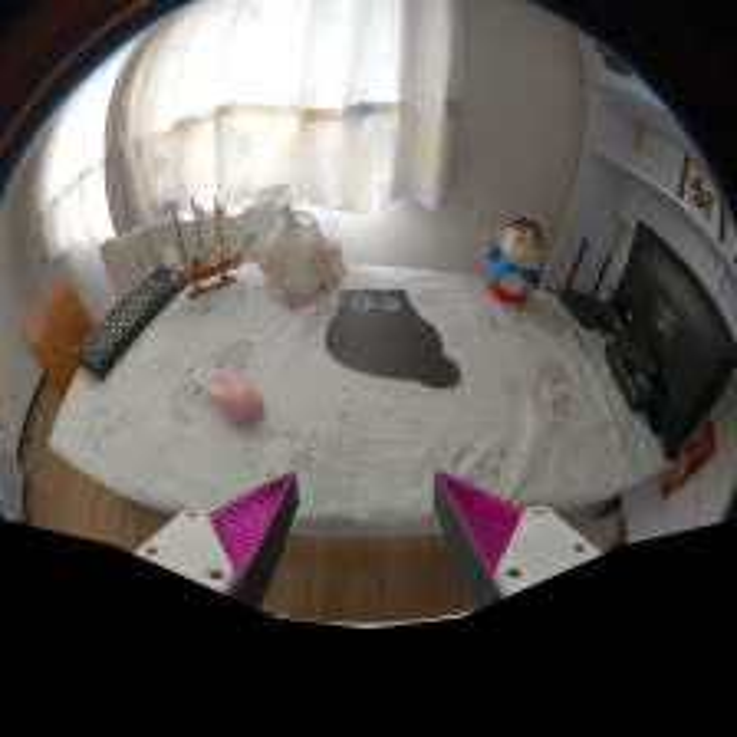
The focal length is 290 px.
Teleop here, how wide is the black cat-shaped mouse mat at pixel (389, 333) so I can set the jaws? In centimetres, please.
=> 21.6 cm
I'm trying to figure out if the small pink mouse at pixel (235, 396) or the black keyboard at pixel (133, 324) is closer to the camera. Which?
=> the small pink mouse
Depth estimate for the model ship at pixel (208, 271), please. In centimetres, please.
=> 55.3 cm
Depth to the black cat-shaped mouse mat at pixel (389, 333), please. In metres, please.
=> 0.548 m
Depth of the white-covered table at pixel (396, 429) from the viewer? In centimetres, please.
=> 41.7 cm
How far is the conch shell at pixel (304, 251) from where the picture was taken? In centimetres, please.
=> 52.0 cm
